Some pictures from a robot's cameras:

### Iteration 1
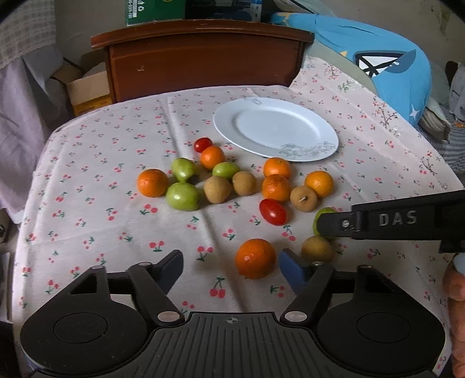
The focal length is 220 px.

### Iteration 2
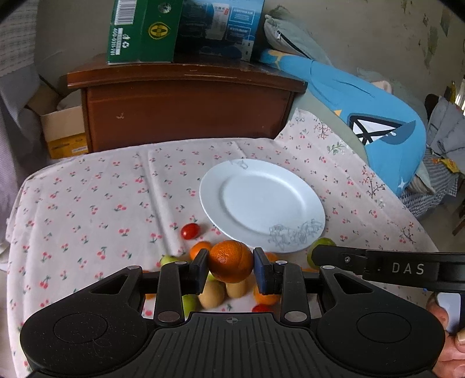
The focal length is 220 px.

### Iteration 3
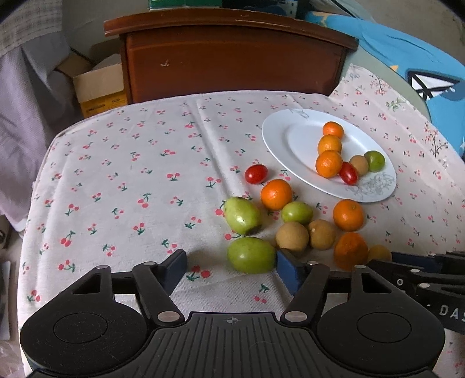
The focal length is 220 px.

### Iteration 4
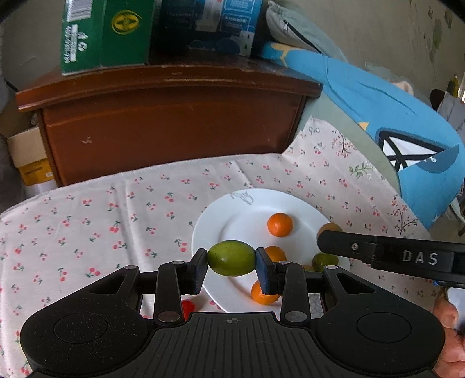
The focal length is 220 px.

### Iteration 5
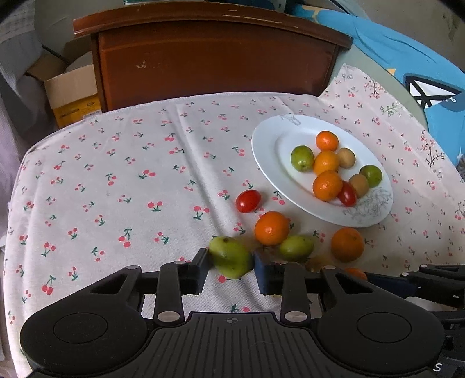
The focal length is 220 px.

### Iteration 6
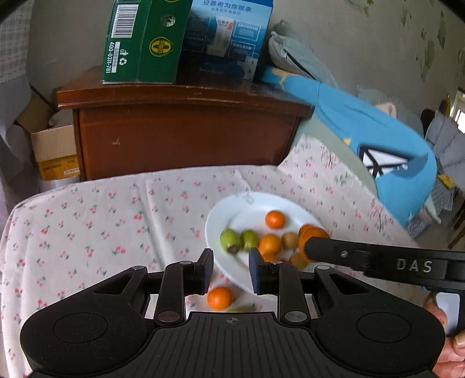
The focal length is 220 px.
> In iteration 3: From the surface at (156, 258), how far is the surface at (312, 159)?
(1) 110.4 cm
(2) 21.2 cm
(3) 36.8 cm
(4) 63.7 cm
(2) 21.2 cm
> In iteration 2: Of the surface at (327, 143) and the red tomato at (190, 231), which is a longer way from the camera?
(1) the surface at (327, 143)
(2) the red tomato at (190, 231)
(1) the surface at (327, 143)
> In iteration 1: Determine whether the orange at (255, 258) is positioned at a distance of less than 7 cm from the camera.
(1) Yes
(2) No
(2) No
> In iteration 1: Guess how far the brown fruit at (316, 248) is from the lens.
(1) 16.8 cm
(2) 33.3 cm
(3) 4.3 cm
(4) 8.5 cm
(1) 16.8 cm
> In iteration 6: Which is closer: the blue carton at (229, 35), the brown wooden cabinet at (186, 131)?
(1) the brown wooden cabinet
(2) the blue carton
(1) the brown wooden cabinet
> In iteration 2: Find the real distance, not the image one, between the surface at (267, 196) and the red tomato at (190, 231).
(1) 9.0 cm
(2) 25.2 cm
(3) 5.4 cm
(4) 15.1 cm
(4) 15.1 cm
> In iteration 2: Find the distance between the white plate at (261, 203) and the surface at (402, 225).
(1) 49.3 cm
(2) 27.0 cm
(2) 27.0 cm
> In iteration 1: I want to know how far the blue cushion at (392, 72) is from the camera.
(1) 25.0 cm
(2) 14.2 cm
(1) 25.0 cm
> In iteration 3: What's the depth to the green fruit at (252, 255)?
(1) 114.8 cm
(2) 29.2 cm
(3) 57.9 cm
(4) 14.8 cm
(4) 14.8 cm
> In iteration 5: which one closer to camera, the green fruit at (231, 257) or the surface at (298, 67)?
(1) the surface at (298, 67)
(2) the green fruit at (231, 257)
(2) the green fruit at (231, 257)
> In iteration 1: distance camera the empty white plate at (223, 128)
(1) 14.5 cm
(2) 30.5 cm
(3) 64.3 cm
(2) 30.5 cm
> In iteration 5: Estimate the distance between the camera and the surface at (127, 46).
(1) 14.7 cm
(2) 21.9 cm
(2) 21.9 cm
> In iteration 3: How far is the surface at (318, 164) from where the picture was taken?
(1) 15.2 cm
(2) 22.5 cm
(2) 22.5 cm
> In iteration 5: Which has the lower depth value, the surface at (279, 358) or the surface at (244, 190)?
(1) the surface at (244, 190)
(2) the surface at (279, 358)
(2) the surface at (279, 358)
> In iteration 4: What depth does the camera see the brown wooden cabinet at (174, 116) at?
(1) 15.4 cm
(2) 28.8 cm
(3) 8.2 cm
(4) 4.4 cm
(2) 28.8 cm
